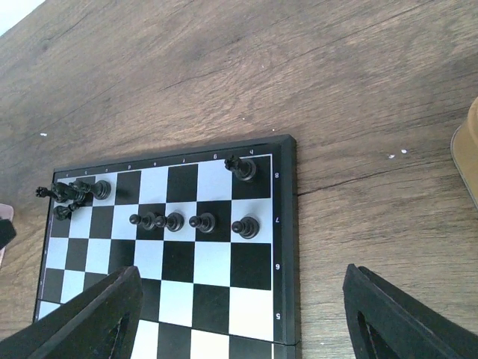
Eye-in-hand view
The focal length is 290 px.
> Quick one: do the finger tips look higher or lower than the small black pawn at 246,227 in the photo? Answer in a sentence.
The finger tips are lower in the photo.
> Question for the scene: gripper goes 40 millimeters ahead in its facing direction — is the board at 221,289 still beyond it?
Yes
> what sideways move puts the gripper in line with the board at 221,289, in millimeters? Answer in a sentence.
The left/right gap between the gripper fingers and the board at 221,289 measures 15 millimeters to the left.
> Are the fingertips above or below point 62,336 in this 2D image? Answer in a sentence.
In the 2D image, the fingertips are above point 62,336.
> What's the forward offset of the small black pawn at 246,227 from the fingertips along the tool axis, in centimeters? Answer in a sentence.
In the gripper's forward direction, the gap from the tips to the small black pawn at 246,227 measures 9.5 centimeters.
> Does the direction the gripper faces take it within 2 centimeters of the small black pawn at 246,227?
No
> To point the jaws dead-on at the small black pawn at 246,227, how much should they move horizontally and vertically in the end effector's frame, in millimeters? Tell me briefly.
Shift 3 millimeters to the right and 43 millimeters down.
